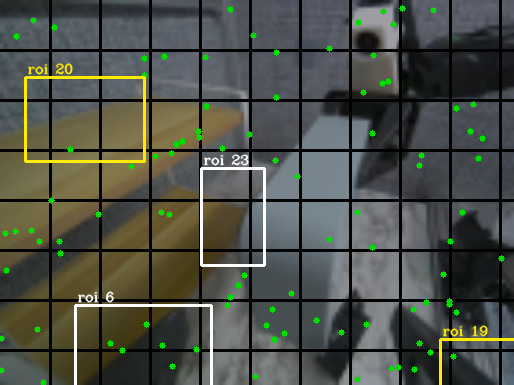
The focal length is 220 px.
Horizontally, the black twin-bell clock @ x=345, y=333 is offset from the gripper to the right.
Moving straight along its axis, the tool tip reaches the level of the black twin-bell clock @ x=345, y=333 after 5.0 in.
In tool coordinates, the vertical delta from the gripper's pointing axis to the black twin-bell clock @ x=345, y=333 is 8.1 in down.
